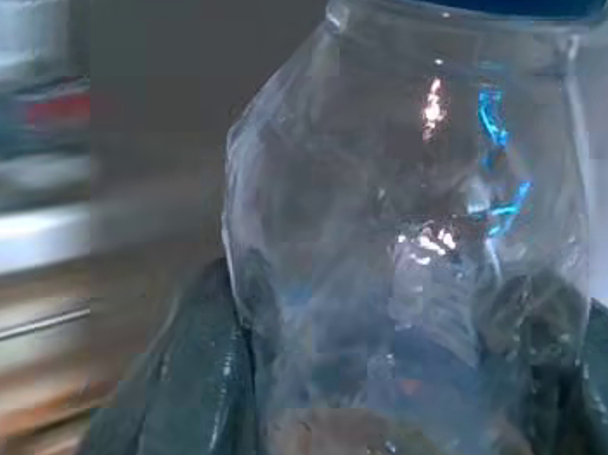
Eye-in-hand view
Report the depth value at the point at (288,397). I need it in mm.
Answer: Around 73 millimetres.
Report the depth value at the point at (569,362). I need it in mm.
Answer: Around 69 millimetres.
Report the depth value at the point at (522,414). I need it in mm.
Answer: Around 70 millimetres.
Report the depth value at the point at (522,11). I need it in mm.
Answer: Around 64 millimetres.
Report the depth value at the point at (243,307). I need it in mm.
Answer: Around 75 millimetres.
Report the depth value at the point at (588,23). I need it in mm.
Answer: Around 67 millimetres.
